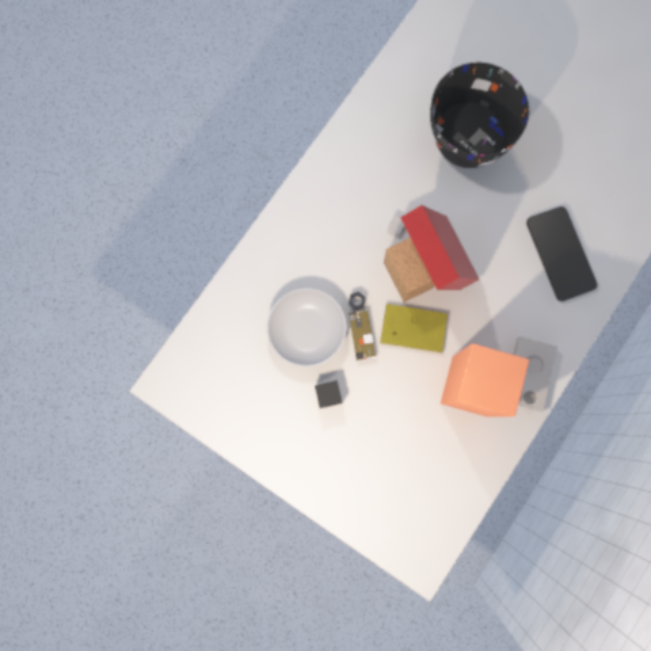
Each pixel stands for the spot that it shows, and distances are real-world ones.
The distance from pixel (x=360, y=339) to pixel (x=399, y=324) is 2.7 inches.
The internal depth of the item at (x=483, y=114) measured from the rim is 3.8 inches.
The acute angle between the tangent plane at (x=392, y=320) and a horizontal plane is 1 deg.
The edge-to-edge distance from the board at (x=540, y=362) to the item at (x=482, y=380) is 0.6 inches.
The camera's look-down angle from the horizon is 82 deg.
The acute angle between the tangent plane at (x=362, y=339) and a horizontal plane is 0 deg.
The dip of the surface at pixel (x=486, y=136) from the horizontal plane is 0 deg.
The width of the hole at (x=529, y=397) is 0.8 inches.
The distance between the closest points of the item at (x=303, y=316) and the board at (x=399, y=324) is 2.4 inches.
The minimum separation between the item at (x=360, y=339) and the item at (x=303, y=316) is 0.6 inches.
